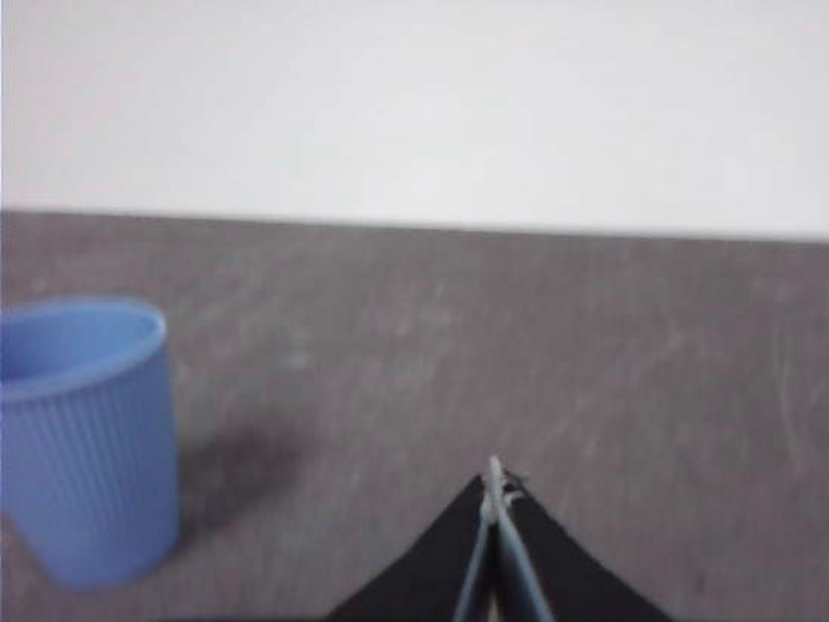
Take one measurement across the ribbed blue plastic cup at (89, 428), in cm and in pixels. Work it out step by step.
True size ≈ 12.6 cm
Endpoints: (89, 298), (89, 588)
Size in pixels = 588 − 298 = 290 px
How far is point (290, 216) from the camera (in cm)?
75.8
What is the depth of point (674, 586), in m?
0.30
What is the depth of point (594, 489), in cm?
35.5
